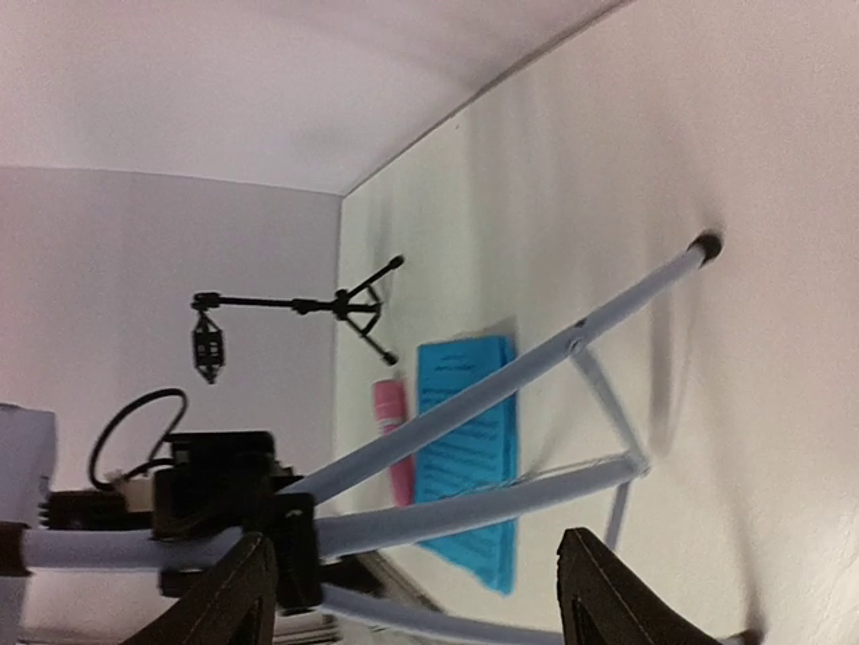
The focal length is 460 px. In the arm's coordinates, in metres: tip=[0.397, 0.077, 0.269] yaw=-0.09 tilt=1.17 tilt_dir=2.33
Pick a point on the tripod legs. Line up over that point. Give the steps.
Tripod legs: pixel (510, 383)
Spot straight below the gripper: (789, 438)
Error right in the picture ~ -0.077 m
Error up in the picture ~ 0.046 m
Picture right, in the arm's axes = (cos(yaw), sin(yaw)) = (cos(-0.09), sin(-0.09)) = (0.996, -0.090)
Picture up, in the arm's axes = (-sin(yaw), cos(yaw)) = (0.090, 0.996)
Move = error right * picture right + error up * picture up = -0.077 * (0.996, -0.090) + 0.046 * (0.090, 0.996) = (-0.073, 0.053) m
Goal = tip + move = (0.397, 0.077) + (-0.073, 0.053) = (0.324, 0.130) m
Distance to move = sqrt((-0.073)**2 + 0.053**2) = 0.090 m
Already lined up (within 0.02 m)? 0.090 >= 0.02, so no
